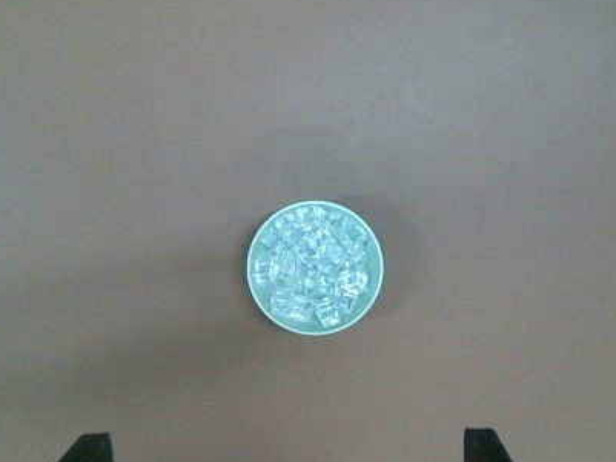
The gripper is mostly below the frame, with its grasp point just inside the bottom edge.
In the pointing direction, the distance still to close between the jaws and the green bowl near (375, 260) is 17in.
